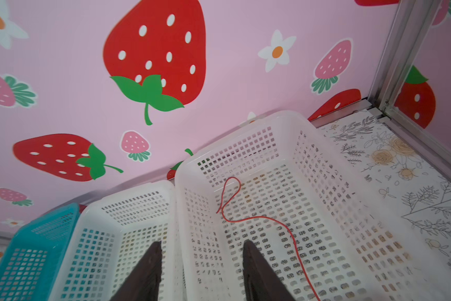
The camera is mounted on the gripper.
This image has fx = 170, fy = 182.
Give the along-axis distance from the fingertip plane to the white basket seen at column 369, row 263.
8.3 cm.
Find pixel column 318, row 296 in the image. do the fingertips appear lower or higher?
Higher.
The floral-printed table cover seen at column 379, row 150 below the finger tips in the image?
No.
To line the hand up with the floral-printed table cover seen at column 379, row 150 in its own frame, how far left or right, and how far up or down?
Right by 32.9 cm; down by 5.4 cm.
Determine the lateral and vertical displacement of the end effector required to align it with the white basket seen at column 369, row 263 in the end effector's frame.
Right by 22.8 cm; down by 14.6 cm.
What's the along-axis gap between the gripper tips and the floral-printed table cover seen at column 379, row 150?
22.3 cm.
